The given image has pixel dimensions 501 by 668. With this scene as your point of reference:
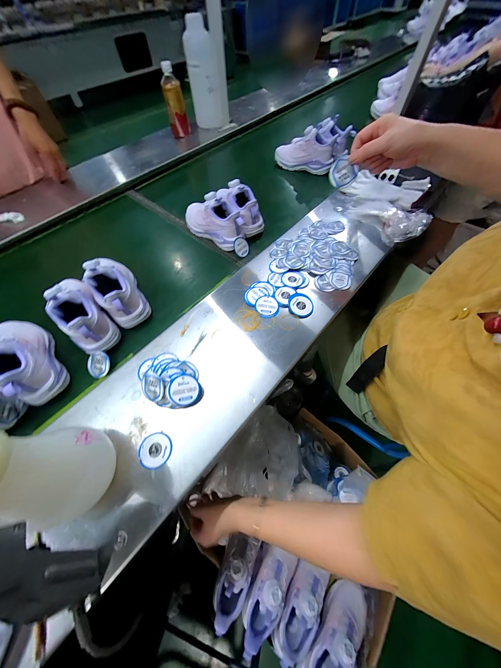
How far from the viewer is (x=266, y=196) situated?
0.72 metres

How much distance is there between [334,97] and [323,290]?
1.51 metres

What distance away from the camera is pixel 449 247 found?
123.7 cm

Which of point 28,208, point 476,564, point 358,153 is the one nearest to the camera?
point 476,564

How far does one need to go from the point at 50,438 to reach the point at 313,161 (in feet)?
3.18

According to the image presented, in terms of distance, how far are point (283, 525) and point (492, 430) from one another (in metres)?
0.29

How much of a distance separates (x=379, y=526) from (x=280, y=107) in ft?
5.16

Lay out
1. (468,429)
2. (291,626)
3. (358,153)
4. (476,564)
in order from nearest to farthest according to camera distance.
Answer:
(476,564) → (468,429) → (358,153) → (291,626)

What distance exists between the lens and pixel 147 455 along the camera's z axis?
317mm

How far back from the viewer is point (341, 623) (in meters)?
0.46

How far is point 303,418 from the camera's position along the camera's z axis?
0.75 metres

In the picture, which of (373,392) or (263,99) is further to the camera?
(263,99)

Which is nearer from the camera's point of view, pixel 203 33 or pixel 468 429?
pixel 468 429

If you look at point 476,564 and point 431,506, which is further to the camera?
point 431,506

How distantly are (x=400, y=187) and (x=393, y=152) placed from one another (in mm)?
342

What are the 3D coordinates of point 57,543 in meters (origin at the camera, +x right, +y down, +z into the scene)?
(-0.236, 0.257, 0.261)

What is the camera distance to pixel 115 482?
1.008 ft

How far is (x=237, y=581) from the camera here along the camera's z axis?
45.9cm

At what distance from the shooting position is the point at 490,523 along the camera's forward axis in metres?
0.14

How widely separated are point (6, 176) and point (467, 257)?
111.2 centimetres

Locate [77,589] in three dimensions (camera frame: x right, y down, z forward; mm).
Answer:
(-182, 268, 224)

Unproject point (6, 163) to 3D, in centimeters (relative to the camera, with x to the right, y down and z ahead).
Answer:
(-70.5, -49.3, 61.7)

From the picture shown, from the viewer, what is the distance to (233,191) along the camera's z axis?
0.55 metres
